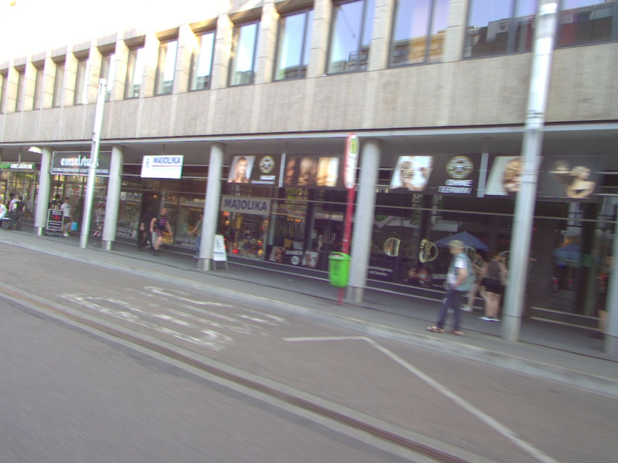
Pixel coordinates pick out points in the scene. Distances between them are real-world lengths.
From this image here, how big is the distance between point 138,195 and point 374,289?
41.7 ft

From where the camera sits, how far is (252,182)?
1106cm

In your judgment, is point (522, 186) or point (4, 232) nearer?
point (522, 186)

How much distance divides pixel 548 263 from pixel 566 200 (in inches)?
132

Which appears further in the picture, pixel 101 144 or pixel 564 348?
pixel 101 144

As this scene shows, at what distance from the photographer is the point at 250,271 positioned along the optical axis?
43.5 ft

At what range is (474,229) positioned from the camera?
54.4 ft

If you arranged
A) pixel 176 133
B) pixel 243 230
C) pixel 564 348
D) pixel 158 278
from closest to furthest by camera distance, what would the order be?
pixel 564 348 < pixel 158 278 < pixel 176 133 < pixel 243 230

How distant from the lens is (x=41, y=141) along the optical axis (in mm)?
16543

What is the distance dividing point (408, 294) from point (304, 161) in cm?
507

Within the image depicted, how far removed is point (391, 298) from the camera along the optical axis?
10.6 m

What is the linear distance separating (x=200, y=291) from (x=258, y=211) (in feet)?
21.6

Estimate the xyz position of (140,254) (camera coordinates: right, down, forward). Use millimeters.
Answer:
(-6467, 859, 14704)

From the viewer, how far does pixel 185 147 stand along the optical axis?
42.9ft

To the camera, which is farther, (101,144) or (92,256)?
(101,144)

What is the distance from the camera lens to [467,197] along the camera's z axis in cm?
813

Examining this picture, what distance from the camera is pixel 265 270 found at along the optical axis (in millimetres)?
14431

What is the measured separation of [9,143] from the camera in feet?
58.9

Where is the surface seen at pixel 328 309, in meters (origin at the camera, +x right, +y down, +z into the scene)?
(0.40, 1.50, 7.55)

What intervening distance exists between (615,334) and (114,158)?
1537 cm

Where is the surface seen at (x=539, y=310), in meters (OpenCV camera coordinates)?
(6.07, 2.01, 9.95)

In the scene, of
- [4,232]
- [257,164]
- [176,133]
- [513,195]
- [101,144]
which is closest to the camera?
[513,195]

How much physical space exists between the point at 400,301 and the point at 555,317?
12.8 feet
